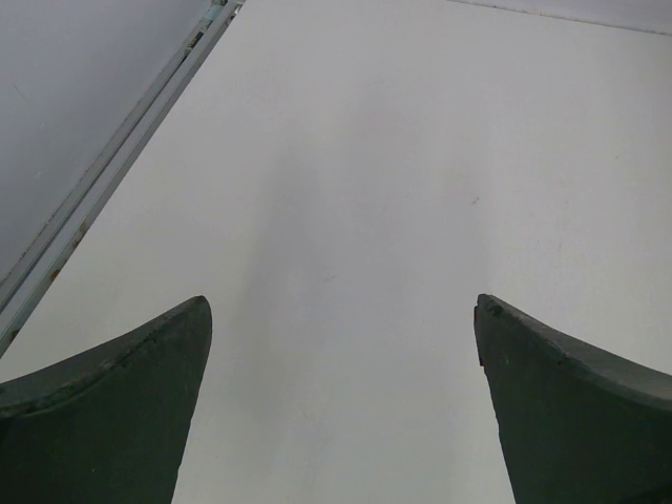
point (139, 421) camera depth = 0.10 meters.
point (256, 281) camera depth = 0.28 meters.
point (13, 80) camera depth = 0.30 meters.
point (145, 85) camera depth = 0.41 meters.
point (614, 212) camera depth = 0.30 meters.
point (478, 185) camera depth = 0.32 meters.
